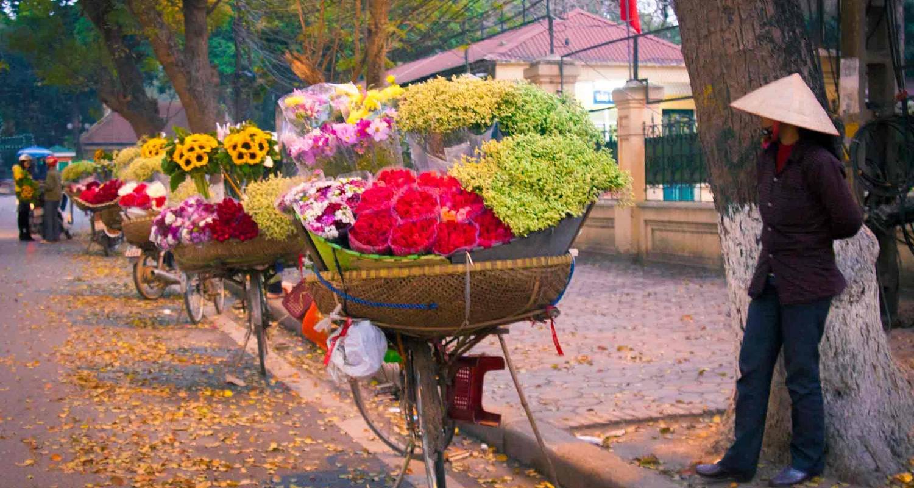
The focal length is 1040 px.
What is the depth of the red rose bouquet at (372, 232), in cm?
442.2
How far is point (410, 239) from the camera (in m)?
4.332
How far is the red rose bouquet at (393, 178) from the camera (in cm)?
467.2
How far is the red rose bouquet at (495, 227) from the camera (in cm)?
439.1
